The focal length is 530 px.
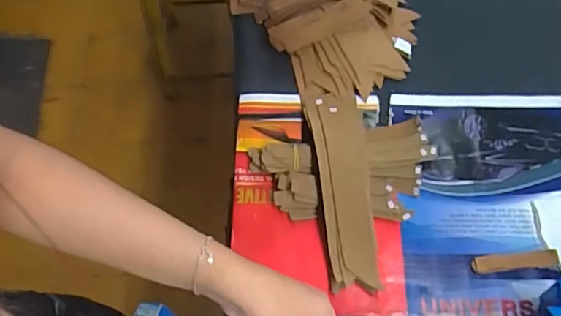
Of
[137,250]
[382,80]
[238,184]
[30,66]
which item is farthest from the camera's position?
[30,66]

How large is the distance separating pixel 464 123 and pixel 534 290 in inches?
8.64

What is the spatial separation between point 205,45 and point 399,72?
947 millimetres

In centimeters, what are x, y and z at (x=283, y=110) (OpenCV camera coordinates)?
(0.4, -6.2, 70.2)

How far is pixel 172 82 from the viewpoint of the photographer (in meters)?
1.570

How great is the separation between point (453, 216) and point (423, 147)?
91mm

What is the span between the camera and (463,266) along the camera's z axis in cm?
61.6

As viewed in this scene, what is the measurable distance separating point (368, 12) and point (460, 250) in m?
0.330

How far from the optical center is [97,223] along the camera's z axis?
0.402 meters

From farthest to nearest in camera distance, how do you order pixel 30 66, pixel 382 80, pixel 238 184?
pixel 30 66, pixel 382 80, pixel 238 184

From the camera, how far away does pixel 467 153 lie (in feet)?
2.221

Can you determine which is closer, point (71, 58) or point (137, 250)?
point (137, 250)

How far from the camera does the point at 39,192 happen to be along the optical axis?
39.3 cm

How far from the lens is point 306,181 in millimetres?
640

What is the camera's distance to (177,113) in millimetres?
1579

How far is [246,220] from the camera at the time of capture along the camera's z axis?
65.1 cm

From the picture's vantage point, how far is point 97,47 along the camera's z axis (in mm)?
1719

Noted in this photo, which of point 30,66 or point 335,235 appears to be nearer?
point 335,235

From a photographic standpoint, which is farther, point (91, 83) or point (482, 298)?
point (91, 83)

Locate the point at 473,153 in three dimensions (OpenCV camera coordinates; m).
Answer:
(0.247, -0.005, 0.679)

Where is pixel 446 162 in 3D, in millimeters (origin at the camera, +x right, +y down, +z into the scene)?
(210, 5, 670)

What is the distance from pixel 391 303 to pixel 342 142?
0.660 ft

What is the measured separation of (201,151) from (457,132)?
0.953 m
